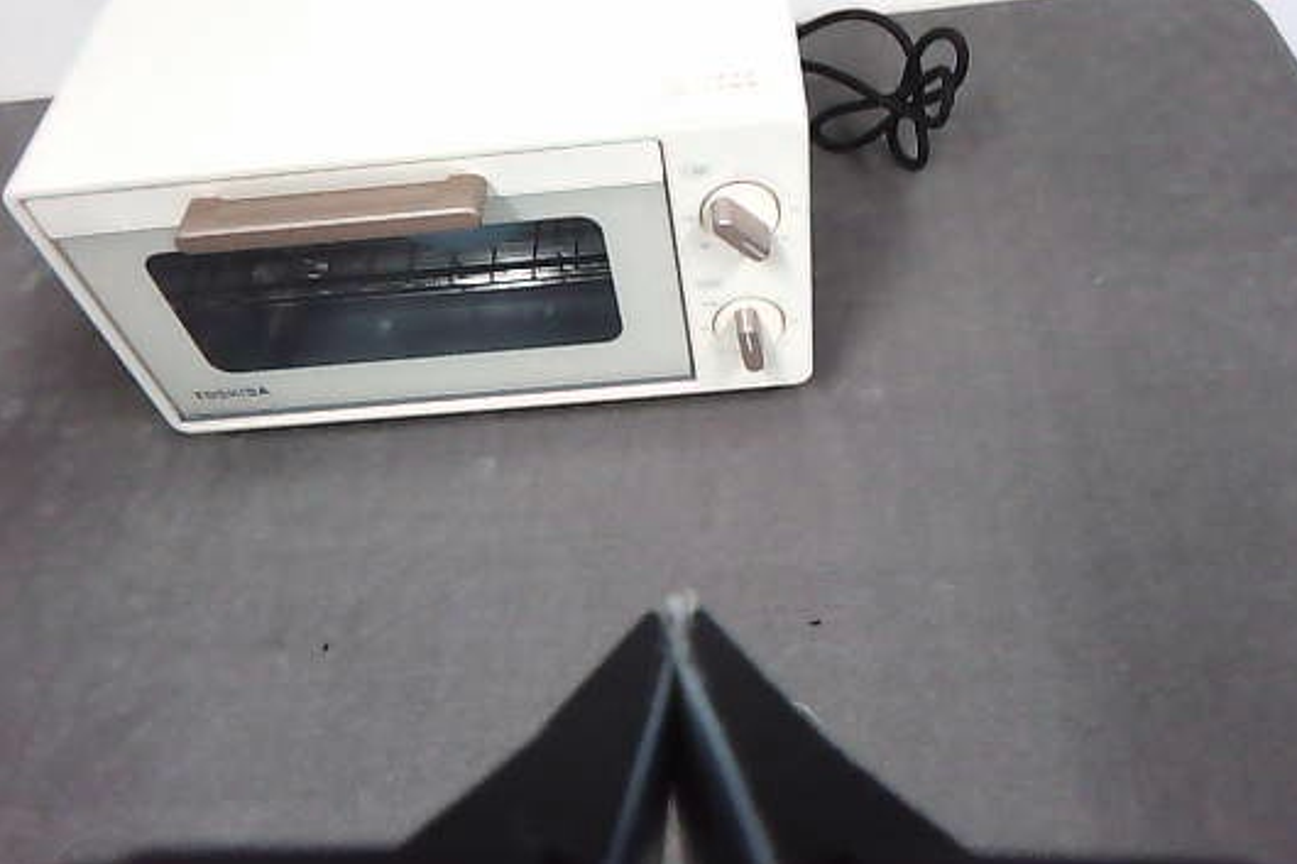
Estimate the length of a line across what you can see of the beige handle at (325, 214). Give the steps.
Real size ≈ 13.1 cm
Edge pixels: (180, 229), (482, 200)
Size in pixels = √((482 - 180)² + (229 - 200)²) = 303 px
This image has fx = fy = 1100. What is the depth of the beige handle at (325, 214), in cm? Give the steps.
Depth = focal length · real size / size in pixels = 1100 · 13.1 / 303 = 47.6 cm
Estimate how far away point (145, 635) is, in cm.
57.1
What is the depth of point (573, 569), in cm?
57.6
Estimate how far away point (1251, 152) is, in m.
0.727
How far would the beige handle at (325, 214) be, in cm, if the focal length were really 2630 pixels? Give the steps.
Depth = focal length · real size / size in pixels = 2630 · 13.1 / 303 = 113.7 cm
